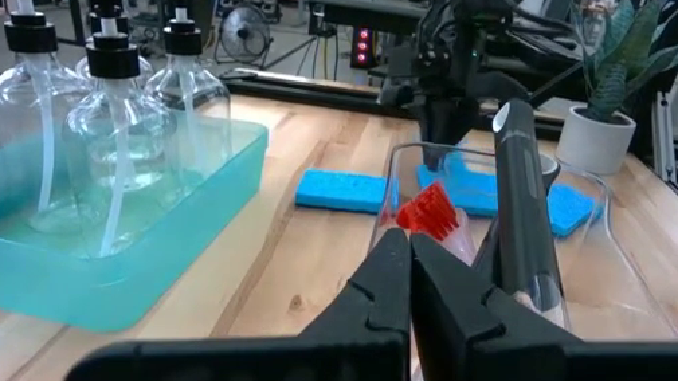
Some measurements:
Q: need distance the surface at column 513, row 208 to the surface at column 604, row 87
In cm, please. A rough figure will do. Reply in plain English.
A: approx 43 cm
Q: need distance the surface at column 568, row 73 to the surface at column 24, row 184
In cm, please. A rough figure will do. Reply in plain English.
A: approx 70 cm
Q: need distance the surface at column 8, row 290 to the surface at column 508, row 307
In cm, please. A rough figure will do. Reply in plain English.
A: approx 34 cm
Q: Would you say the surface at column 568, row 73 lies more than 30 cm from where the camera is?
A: yes
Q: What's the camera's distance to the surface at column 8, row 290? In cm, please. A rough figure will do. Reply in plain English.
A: Its depth is about 30 cm.
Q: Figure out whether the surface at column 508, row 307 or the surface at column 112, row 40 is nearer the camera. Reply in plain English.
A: Looks like the surface at column 508, row 307.
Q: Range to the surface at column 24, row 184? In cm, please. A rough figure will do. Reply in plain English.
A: It's about 39 cm away.
